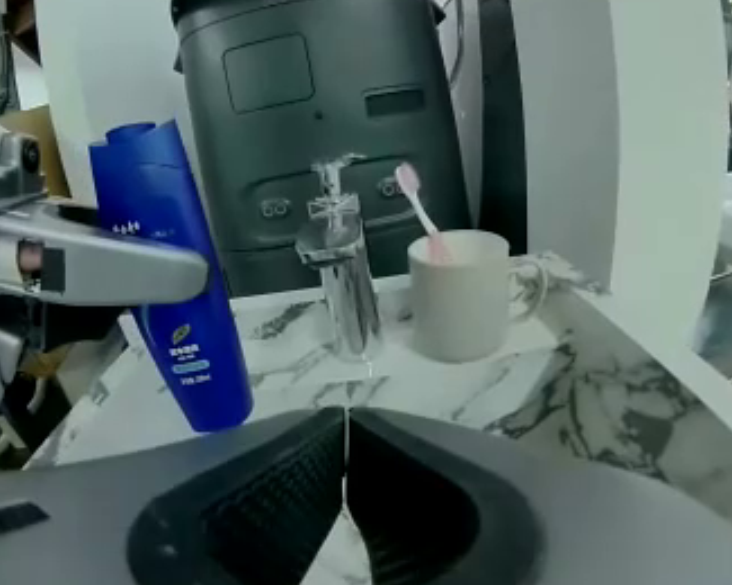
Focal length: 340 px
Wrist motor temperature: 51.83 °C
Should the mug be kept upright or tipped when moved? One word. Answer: Upright
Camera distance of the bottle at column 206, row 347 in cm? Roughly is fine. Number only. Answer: 17
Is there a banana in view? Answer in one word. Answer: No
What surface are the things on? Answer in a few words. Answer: A white marble-patterned countertop
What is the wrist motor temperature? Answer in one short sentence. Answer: The wrist motor temperature is 51.83 °C.
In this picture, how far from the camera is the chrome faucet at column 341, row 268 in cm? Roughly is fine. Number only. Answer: 28
